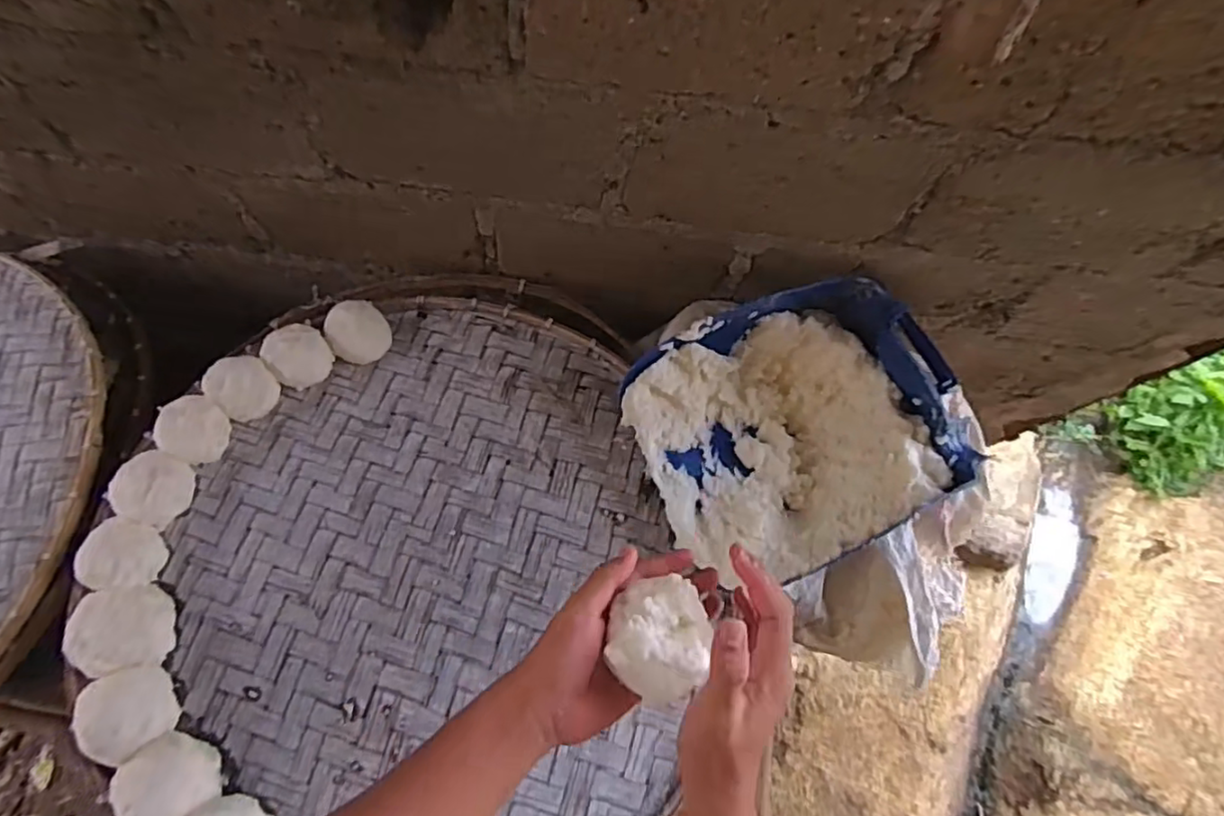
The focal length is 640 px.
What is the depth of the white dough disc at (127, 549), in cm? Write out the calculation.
Edge pixels: (75, 554), (169, 554)
Physical size ≈ 10.2 cm
Apparent size = 169 - 75 = 94 px
Depth = focal length · physical size / apparent size = 640 · 10.2 / 94 = 69.4 cm
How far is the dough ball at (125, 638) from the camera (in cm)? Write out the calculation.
Edge pixels: (63, 634), (176, 634)
Physical size ≈ 11.7 cm
Apparent size = 176 - 63 = 113 px
Depth = focal length · physical size / apparent size = 640 · 11.7 / 113 = 66.3 cm
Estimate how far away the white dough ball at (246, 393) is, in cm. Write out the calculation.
Edge pixels: (216, 362), (268, 414)
Physical size ≈ 9.2 cm
Apparent size = √((268 - 216)² + (414 - 362)²) = 74 px
Depth = focal length · physical size / apparent size = 640 · 9.2 / 74 = 79.6 cm
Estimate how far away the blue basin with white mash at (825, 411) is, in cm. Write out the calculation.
Edge pixels: (659, 498), (952, 371)
Physical size ≈ 37.8 cm
Apparent size = √((952 - 659)² + (498 - 371)²) = 319 px
Depth = focal length · physical size / apparent size = 640 · 37.8 / 319 = 75.8 cm
